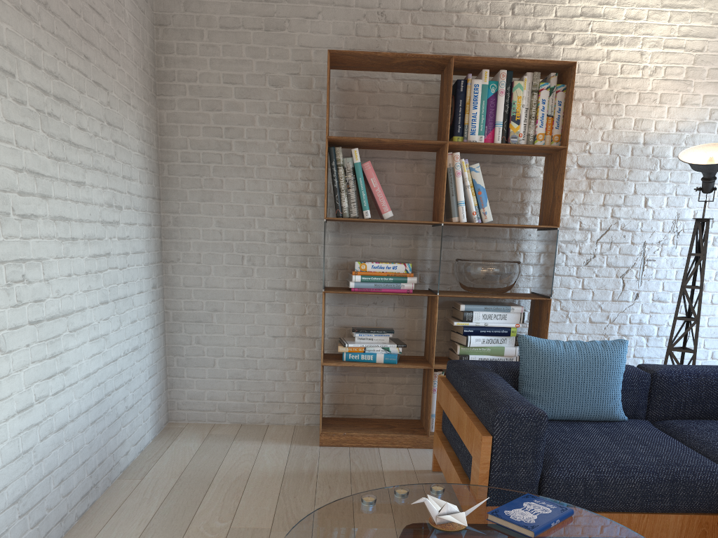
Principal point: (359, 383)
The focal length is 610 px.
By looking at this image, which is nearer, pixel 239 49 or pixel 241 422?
pixel 239 49

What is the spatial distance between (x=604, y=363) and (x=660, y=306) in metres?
1.44

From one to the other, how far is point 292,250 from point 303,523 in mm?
2399

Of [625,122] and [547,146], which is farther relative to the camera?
[625,122]

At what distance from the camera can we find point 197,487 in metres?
3.02

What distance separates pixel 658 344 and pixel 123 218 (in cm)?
335

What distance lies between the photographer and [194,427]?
3951 millimetres

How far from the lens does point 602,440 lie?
2.61 m

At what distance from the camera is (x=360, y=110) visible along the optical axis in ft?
11.9

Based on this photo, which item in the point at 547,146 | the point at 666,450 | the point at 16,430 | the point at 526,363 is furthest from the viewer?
the point at 547,146

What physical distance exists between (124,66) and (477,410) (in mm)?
2427

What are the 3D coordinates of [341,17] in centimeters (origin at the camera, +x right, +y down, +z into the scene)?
(-10, -211, 352)

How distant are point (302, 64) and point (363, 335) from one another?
5.33ft

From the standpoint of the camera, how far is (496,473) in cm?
226

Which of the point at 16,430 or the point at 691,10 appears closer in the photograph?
the point at 16,430

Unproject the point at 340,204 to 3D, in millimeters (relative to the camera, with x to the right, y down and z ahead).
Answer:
(-105, -1006, 3440)

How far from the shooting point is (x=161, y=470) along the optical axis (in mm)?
3221

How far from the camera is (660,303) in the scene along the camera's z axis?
13.0 ft

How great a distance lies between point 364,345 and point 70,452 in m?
1.71

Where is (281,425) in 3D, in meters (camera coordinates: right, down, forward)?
(-0.51, 0.28, 4.06)

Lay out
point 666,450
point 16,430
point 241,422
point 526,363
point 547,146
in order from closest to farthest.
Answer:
point 16,430, point 666,450, point 526,363, point 547,146, point 241,422

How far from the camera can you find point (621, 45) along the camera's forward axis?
3.61 meters

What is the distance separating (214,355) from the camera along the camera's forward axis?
395cm
